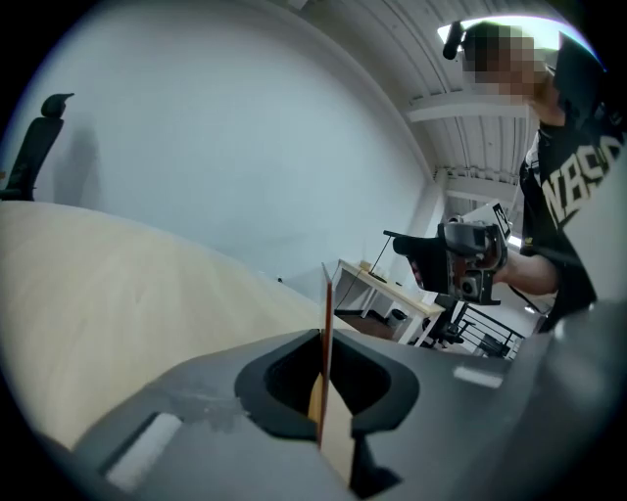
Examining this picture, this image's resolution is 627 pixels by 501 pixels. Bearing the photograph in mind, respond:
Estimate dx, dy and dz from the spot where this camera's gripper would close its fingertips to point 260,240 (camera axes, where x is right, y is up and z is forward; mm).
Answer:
(-458, 176, 984)

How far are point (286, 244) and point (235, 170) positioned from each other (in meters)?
0.671

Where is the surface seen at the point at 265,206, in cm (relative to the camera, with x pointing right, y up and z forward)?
(-39.2, 36.1, 102.1)

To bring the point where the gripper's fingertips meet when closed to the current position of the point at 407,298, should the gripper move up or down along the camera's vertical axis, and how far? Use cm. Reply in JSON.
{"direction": "down", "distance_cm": 24.6}

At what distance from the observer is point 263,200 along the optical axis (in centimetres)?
99.7

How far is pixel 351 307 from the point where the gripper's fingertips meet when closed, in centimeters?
204.3

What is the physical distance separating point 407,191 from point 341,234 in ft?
4.000

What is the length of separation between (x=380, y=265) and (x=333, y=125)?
1713mm

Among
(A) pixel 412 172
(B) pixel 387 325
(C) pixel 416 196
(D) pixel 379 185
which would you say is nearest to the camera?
(D) pixel 379 185

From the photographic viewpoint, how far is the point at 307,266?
55.21 inches

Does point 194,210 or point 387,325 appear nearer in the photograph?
point 194,210

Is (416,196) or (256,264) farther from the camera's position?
(416,196)

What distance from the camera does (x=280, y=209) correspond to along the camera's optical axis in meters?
1.090

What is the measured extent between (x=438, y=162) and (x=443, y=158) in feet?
0.452

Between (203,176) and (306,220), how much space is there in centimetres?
82.6

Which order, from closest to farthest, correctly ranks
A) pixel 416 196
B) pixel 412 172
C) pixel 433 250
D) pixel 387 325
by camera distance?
1. pixel 433 250
2. pixel 412 172
3. pixel 416 196
4. pixel 387 325

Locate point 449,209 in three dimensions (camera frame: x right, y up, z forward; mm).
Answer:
(3079, 1096, 2746)

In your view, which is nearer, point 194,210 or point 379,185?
point 194,210

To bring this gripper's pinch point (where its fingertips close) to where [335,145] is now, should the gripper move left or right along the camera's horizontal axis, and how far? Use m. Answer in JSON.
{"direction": "right", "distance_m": 0.138}

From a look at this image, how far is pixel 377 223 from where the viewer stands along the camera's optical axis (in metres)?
1.678

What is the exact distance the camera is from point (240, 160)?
2.685ft

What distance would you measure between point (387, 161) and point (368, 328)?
2150mm

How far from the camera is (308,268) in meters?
1.420

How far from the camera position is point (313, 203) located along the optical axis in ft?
3.948

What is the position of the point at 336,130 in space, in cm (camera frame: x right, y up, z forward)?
(15.4, 107.9, 104.3)

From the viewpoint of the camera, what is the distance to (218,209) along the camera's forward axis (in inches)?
34.15

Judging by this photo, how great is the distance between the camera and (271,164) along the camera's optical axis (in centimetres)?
93.0
